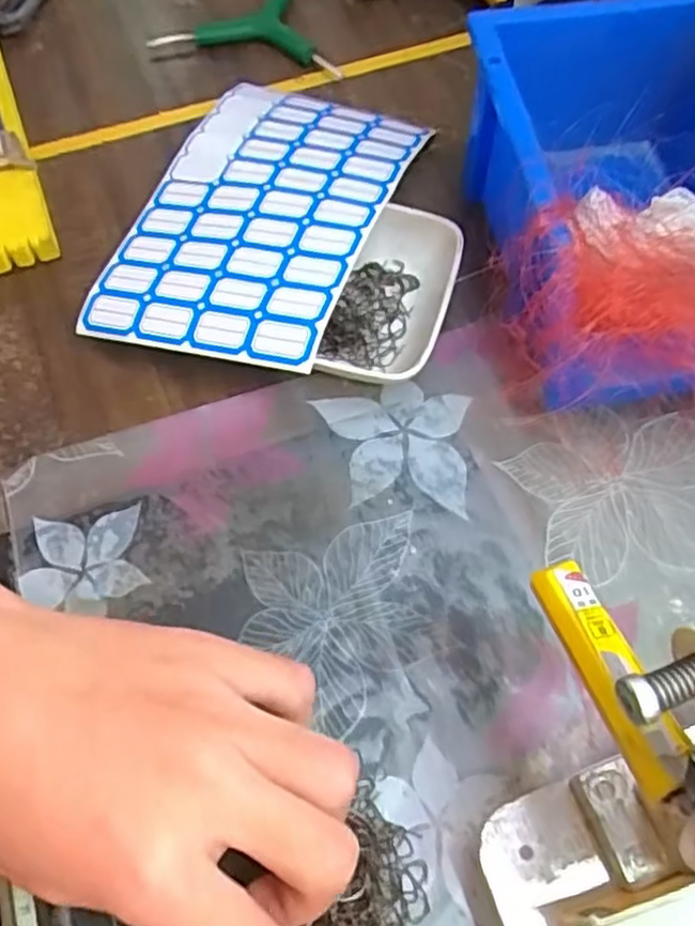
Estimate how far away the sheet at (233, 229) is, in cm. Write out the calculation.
Endpoints: (77, 332), (432, 133)
True span ≈ 20.3 cm
Span in the image = √((432 − 77)² + (332 − 133)²) = 407 px
Focal length ≈ 730 px
Distance from the camera = focal length × true span / span in the image = 730 × 20.3 / 407 = 36.4 cm
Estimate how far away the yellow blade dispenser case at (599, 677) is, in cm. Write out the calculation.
Endpoints: (555, 563), (679, 794)
True span ≈ 6.8 cm
Span in the image = √((679 − 555)² + (794 − 563)²) = 262 px
Distance from the camera = focal length × true span / span in the image = 730 × 6.8 / 262 = 18.9 cm
